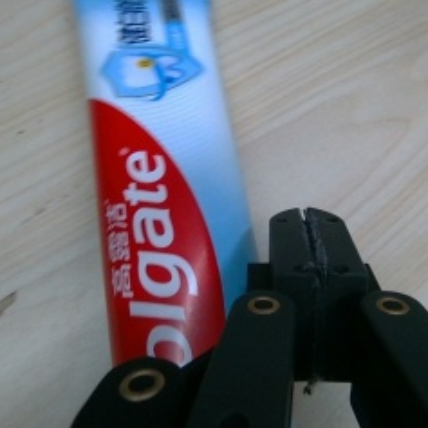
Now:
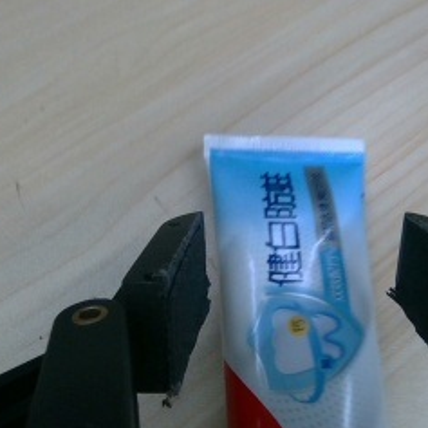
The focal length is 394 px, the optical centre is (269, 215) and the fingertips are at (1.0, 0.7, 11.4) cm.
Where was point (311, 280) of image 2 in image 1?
[156, 39]
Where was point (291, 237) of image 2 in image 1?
[139, 18]
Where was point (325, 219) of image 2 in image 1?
[171, 7]
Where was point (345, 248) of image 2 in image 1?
[189, 21]
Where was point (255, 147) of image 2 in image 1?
out of view
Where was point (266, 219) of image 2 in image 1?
[117, 10]
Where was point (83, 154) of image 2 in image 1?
out of view
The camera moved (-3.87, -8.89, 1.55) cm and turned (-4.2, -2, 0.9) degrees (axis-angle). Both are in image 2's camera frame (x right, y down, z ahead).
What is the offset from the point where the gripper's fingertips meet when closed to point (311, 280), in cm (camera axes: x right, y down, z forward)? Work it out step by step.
In image 1: (156, 39)
Lens distortion: small
Without the rotation = (156, 39) rotated by (4.2, 2, -0.9) degrees = (164, 7)
Disparity in y = 7 - 280 = -273 px
Pixels from centre = 7 - 215 = -208 px
Depth = (focal length * move down - pixels from centre * move ahead) / disparity = (394 * (-8.89) - (-208) * 1.55) / (-273) = (-3502.66 - (-322.4)) / (-273) = -3180.26 / (-273) = 11.6 cm
Right of the camera = (x - centre x) * depth / focal length = (311 - 269) * 11.6 / 394 = 1.2 cm
Down from the camera = (y - centre y) * depth / focal length = (280 - 215) * 11.6 / 394 = 1.9 cm
Offset = (right, down, depth) - fingertips = (1.2, 1.9, 11.6) - (1.0, 0.7, 11.4) = (0.2, 1.2, 0.2) cm
Would closing now pinch that exact spot? maybe
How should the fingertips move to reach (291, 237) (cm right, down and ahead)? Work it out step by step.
In image 1: (139, 18)
Lens distortion: small
Without the rotation = (139, 18) rotated by (4.2, 2, -0.9) degrees = (146, -15)
Disparity in y = -15 - 237 = -252 px
Pixels from centre = -15 - 215 = -230 px
Depth = (focal length * move down - pixels from centre * move ahead) / disparity = (394 * (-8.89) - (-230) * 1.55) / (-252) = (-3502.66 - (-356.5)) / (-252) = -3146.16 / (-252) = 12.5 cm
Right of the camera = (x - centre x) * depth / focal length = (291 - 269) * 12.5 / 394 = 0.7 cm
Down from the camera = (y - centre y) * depth / focal length = (237 - 215) * 12.5 / 394 = 0.7 cm
Offset = (right, down, depth) - fingertips = (0.7, 0.7, 12.5) - (1.0, 0.7, 11.4) = (-0.3, 0.0, 1.1) cm
Would closing now pinch that exact spot? maybe
